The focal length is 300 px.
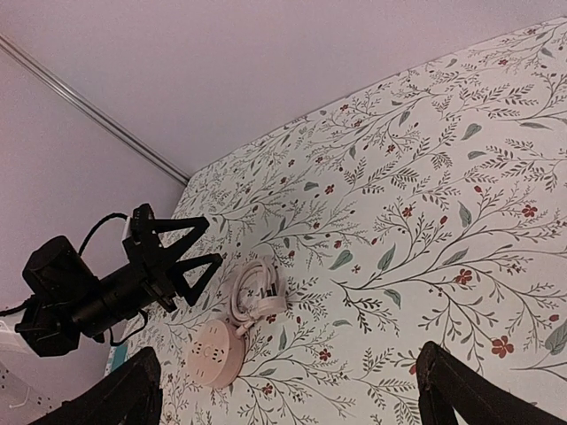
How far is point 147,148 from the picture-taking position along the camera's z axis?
2.926 ft

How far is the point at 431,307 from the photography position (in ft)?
0.812

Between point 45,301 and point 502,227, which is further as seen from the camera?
point 45,301

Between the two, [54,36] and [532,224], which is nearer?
[532,224]

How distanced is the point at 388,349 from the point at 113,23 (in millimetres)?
766

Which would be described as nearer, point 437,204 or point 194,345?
point 437,204

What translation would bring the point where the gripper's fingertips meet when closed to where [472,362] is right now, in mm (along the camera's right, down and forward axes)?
(152, 71, 100)

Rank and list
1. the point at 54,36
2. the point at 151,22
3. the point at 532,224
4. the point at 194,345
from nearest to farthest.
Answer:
the point at 532,224 < the point at 194,345 < the point at 151,22 < the point at 54,36

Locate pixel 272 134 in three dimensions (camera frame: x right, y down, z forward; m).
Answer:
(-0.030, -0.180, 0.696)

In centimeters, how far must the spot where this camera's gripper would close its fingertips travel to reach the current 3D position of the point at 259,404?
28.5

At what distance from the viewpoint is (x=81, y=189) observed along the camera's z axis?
2.423ft

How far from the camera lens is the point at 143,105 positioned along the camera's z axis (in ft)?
2.394

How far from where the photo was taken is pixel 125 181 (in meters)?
0.844

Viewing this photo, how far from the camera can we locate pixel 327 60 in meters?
0.506

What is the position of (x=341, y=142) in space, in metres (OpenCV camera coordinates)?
(0.093, -0.112, 0.487)

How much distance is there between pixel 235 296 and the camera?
1.468 ft

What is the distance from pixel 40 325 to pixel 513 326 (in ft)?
1.576

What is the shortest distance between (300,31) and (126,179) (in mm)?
681

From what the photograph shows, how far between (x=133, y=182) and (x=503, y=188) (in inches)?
36.52

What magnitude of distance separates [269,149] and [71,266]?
0.484 m

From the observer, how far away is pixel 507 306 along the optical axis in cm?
19.6

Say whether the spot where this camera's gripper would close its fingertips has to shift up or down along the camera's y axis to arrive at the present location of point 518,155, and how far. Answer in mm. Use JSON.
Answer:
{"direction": "up", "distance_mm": 111}

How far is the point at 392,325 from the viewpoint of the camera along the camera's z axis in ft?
0.870

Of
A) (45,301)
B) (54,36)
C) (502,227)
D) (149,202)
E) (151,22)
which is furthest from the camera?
(149,202)

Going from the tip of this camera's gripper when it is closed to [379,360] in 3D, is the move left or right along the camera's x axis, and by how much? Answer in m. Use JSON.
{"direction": "right", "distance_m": 0.088}

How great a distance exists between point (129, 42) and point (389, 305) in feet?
2.334

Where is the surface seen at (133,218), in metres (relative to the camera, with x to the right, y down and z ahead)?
(-0.204, 0.010, 0.372)
